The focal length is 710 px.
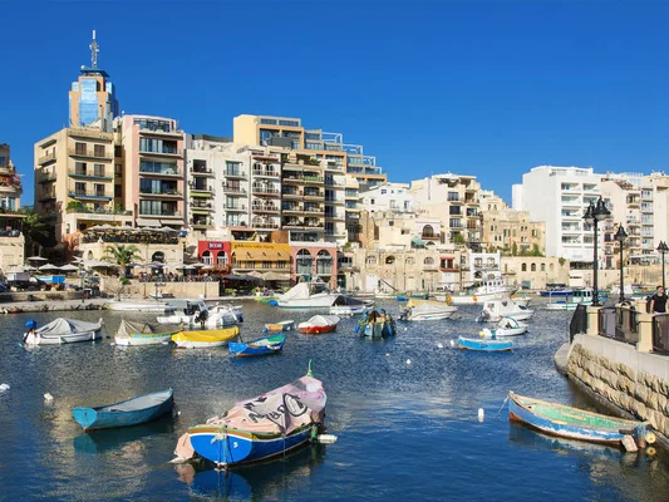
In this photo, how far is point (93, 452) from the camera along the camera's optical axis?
20.4 meters

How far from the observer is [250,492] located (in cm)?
1746

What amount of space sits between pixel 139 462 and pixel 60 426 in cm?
505

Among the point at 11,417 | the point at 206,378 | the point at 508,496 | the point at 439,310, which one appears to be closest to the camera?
the point at 508,496

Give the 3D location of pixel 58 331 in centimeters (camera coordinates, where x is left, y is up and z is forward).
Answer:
(1683, -494, 4337)

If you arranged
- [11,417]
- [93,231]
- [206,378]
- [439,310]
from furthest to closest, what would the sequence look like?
[93,231], [439,310], [206,378], [11,417]

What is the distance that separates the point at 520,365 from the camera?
35890 mm

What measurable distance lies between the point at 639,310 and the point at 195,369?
20.1m

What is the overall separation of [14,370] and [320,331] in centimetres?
2237

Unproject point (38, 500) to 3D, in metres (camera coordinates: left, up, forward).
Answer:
(7.03, -5.91, 16.87)

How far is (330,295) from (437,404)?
48045 millimetres

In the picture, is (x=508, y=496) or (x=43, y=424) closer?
(x=508, y=496)

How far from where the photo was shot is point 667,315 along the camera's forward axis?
2012 centimetres

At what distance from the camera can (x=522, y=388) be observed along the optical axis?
2947cm

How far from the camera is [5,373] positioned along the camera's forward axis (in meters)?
32.8

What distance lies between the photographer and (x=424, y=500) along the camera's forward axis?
1715 centimetres

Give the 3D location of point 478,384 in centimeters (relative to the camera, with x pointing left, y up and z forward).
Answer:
(-623, -578, 3095)

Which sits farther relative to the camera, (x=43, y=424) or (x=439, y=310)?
(x=439, y=310)

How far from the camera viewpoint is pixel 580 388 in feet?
92.2

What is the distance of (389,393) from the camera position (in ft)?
94.8

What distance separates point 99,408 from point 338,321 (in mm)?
33821

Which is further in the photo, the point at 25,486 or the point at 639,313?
the point at 639,313

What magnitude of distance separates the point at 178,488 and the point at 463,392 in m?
14.8
